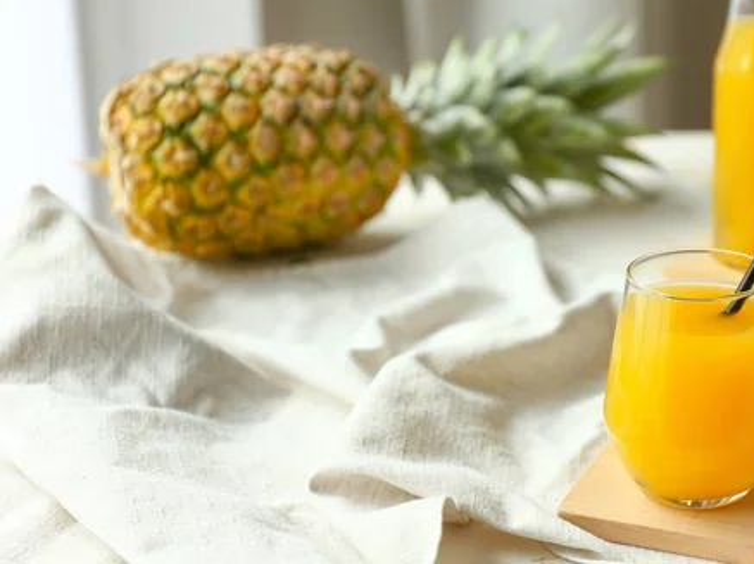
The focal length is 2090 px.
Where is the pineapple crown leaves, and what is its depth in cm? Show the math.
Position in the image: (523, 112)
Endpoints: (416, 130), (665, 64)
Size in pixels = √((665 − 416)² + (130 − 64)²) = 258 px
Real size ≈ 16.2 cm
Distance = focal length × real size / size in pixels = 2090 × 16.2 / 258 = 131.2 cm
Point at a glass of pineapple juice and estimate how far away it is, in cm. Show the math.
Position in the image: (694, 378)
Endpoints: (694, 250), (697, 506)
Size in pixels = √((697 − 694)² + (506 − 250)²) = 256 px
Real size ≈ 11.1 cm
Distance = focal length × real size / size in pixels = 2090 × 11.1 / 256 = 90.6 cm
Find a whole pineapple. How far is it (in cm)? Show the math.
Position in the image: (352, 137)
Endpoints: (104, 168), (663, 64)
Size in pixels = √((663 − 104)² + (168 − 64)²) = 569 px
Real size ≈ 33.2 cm
Distance = focal length × real size / size in pixels = 2090 × 33.2 / 569 = 121.9 cm
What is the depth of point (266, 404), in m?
1.050
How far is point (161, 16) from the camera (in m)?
1.699
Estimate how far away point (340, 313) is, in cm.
117.0
